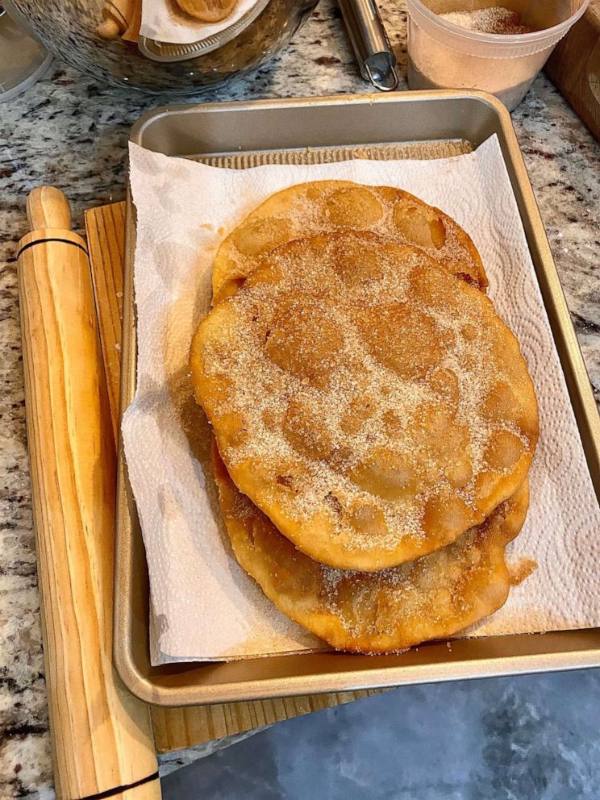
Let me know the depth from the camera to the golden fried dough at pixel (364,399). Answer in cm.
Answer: I'd estimate 45.4 centimeters.
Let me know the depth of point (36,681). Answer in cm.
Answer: I'd estimate 46.7 centimeters.
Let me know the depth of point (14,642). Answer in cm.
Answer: I'd estimate 47.4 centimeters.
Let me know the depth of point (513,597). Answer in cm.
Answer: I'd estimate 47.3 centimeters.
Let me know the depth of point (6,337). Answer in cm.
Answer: I'd estimate 55.1 centimeters.
